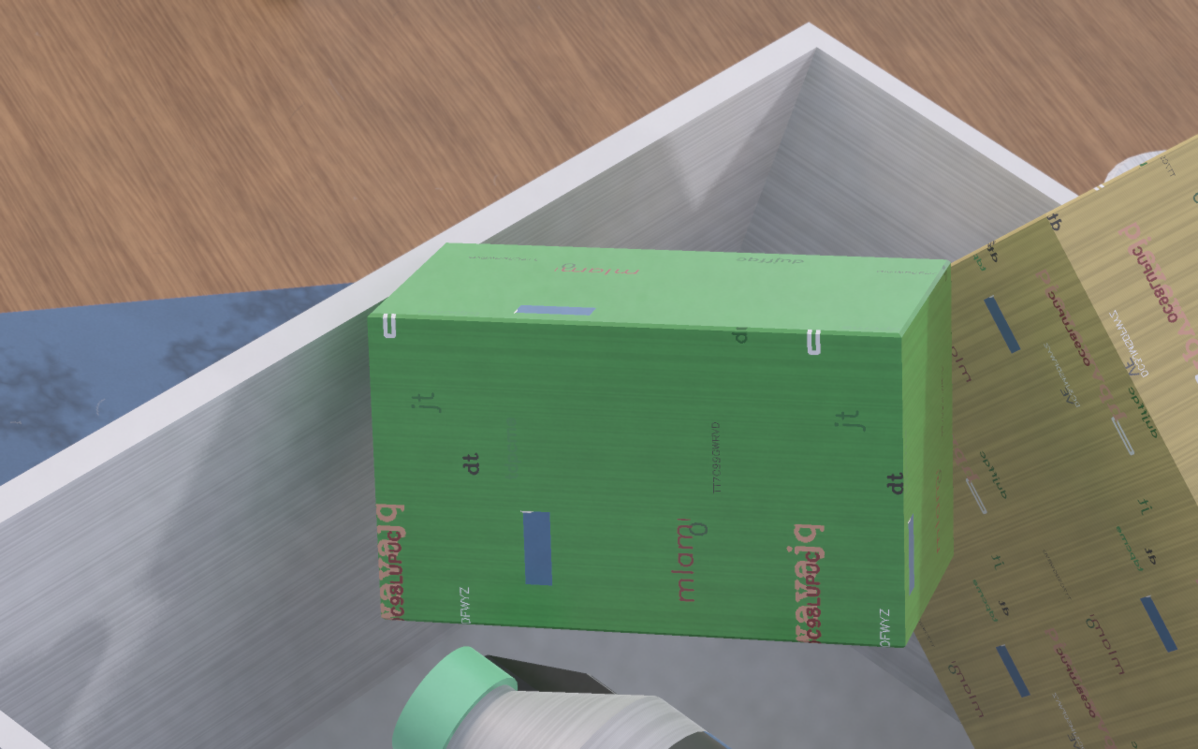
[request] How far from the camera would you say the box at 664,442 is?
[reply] 1063 mm
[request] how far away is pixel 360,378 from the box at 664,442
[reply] 97 mm
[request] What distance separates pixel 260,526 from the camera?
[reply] 1126 mm
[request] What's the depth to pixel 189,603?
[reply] 1117 mm
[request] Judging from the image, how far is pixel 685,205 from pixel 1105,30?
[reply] 1784 mm
